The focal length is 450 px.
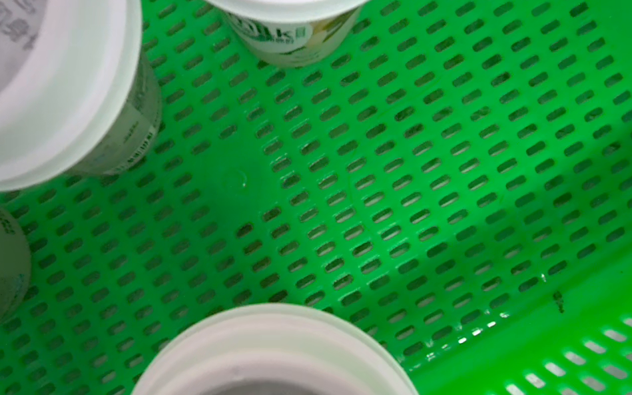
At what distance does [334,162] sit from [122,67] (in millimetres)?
84

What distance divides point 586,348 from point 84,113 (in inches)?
6.50

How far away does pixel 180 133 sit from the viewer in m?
0.16

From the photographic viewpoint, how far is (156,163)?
15.9cm

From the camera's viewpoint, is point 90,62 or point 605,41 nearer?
point 90,62

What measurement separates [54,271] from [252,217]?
0.07 meters

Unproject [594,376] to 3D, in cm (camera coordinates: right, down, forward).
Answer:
(8.7, 5.3, 14.5)

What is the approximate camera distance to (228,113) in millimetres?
162

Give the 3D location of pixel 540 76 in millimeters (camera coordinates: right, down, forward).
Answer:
(77, -38, 171)

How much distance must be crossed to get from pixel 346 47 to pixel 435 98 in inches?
1.42

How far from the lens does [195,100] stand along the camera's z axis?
0.16 m

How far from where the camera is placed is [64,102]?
0.09m

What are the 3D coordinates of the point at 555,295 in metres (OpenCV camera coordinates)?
(0.084, 0.034, 0.166)

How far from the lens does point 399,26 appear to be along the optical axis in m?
0.17

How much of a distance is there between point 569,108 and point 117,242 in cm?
16.7

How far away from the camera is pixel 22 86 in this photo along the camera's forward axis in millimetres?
79

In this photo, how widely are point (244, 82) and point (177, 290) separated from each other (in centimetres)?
7.5

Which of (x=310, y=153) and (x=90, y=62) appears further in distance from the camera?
(x=310, y=153)

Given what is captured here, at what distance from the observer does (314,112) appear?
0.541 feet

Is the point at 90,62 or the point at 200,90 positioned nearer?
the point at 90,62

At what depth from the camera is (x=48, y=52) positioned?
0.268 feet
